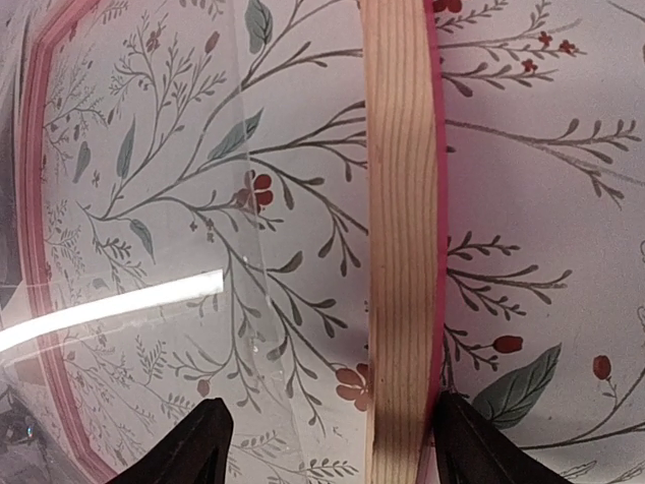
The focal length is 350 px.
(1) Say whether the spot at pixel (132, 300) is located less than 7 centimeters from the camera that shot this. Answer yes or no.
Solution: no
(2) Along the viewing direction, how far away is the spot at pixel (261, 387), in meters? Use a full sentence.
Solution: The spot at pixel (261, 387) appears at a camera distance of 0.13 meters.
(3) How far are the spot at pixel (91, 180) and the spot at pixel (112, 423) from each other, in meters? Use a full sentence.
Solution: The direct distance between the spot at pixel (91, 180) and the spot at pixel (112, 423) works out to 0.18 meters.
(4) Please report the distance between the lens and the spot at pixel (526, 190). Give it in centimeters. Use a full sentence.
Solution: The spot at pixel (526, 190) has a depth from the camera of 8 centimeters.
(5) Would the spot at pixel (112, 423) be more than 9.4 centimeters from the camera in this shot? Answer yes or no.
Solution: yes
